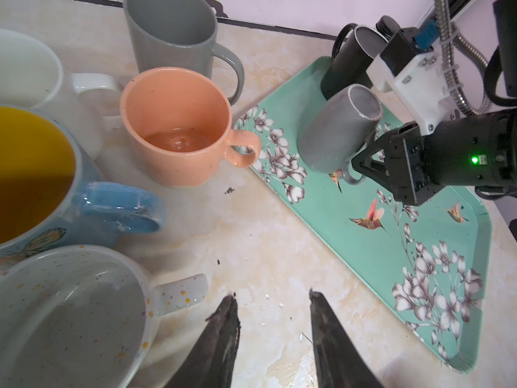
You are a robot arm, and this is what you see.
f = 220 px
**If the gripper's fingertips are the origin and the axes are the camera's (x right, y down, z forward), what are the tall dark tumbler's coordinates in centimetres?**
(11.8, -22.5, 25.8)

